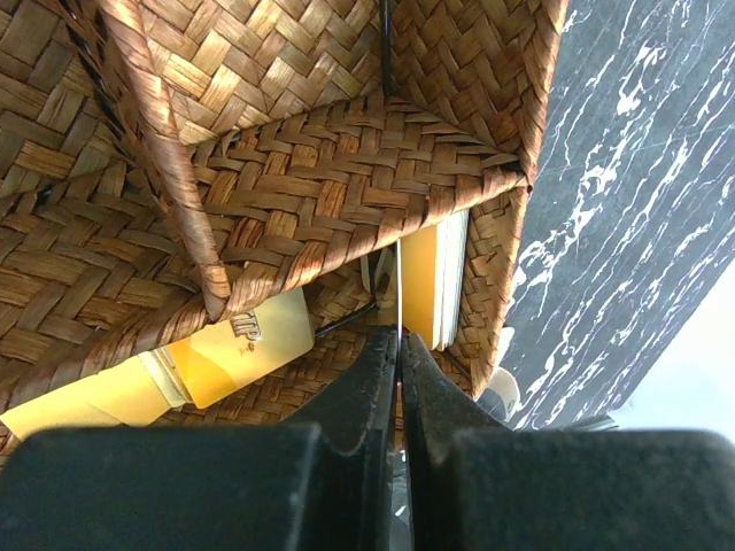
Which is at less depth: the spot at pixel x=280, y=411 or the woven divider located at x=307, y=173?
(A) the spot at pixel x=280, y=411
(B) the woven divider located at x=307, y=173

(B)

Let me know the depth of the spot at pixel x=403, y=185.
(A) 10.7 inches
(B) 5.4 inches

(B)

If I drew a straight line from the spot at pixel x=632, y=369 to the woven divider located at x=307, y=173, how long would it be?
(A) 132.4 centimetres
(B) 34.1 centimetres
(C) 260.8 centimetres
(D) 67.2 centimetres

(D)

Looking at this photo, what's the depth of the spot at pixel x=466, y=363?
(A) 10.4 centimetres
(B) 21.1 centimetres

(B)

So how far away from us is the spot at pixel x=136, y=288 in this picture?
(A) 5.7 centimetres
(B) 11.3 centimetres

(B)

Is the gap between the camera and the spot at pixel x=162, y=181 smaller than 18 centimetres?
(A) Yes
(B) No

(A)

